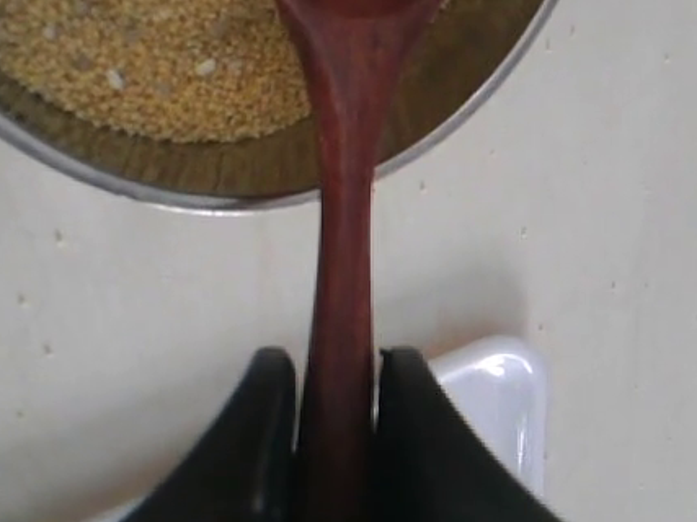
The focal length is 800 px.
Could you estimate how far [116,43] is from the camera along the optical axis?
137 millimetres

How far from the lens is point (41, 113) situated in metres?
0.127

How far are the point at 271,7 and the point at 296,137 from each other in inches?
1.00

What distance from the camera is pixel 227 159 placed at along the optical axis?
0.148 m

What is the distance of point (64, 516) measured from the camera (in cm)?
22.3

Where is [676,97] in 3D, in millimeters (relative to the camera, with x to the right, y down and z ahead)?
(122, -61, 299)

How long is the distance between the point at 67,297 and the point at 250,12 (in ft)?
0.298

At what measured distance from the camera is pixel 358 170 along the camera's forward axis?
0.112 meters

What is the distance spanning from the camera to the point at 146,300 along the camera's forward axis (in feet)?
0.694

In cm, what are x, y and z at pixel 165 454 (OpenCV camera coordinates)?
(-5.2, 5.4, 23.4)

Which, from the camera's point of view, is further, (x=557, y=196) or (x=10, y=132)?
(x=557, y=196)

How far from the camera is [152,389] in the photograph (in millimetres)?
223

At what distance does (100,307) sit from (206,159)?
0.076 metres

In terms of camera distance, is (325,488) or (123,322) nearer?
(325,488)

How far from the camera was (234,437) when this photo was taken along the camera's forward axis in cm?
9.1

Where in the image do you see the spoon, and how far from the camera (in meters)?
(353, 33), 0.118 meters

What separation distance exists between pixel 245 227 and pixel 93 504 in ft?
0.283

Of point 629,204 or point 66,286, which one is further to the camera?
point 629,204
